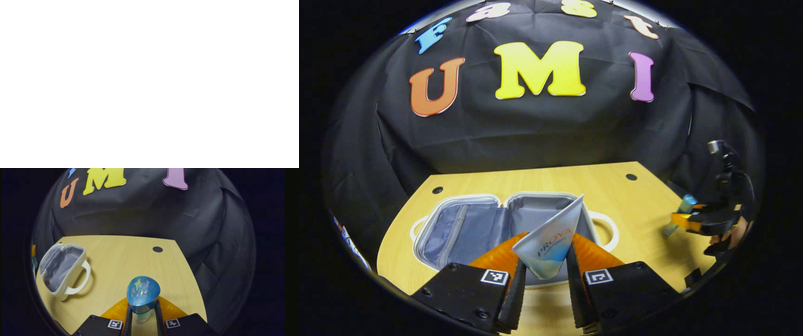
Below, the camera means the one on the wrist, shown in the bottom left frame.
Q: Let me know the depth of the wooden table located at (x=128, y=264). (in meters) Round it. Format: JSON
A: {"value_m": 0.40}
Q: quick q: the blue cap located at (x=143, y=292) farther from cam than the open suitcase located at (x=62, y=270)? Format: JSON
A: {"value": false}
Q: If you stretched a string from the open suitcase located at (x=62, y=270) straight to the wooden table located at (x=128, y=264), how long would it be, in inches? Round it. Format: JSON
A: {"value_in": 13}
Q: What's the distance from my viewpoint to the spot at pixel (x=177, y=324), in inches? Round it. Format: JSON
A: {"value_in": 2}
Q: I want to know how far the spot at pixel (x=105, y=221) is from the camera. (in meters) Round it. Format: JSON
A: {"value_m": 0.60}
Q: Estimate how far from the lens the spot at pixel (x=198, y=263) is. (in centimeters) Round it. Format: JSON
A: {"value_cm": 89}
